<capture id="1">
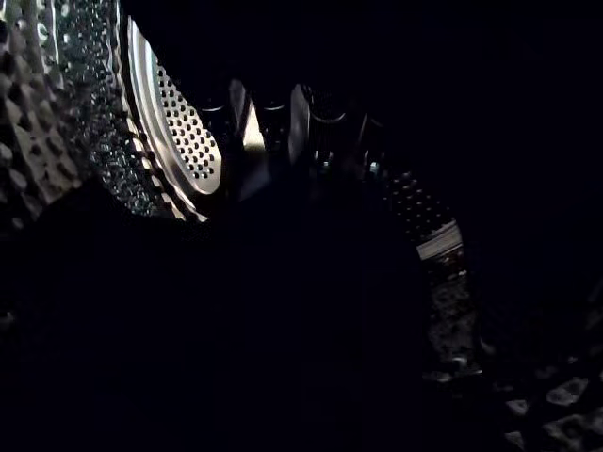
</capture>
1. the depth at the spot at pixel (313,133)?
~0.137 metres
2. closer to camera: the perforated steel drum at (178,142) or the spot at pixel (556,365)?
the spot at pixel (556,365)
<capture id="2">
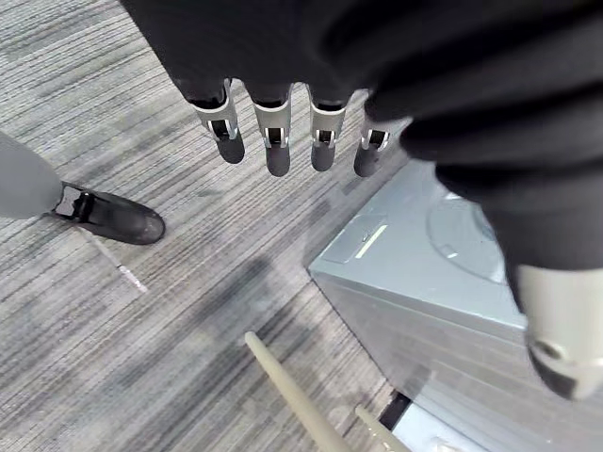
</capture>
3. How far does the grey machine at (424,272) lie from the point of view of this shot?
~0.388 metres
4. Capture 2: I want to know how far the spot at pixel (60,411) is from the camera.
~0.444 metres
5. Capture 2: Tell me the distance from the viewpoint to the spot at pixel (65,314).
~0.447 metres
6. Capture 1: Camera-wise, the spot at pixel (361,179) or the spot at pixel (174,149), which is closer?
the spot at pixel (361,179)
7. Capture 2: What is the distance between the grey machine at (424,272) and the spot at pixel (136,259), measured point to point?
~0.466 metres
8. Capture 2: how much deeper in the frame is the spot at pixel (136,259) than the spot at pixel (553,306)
~0.394 metres
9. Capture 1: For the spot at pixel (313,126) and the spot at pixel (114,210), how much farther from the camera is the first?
~0.059 metres
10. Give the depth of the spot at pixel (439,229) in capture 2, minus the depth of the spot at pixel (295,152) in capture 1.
0.297 metres
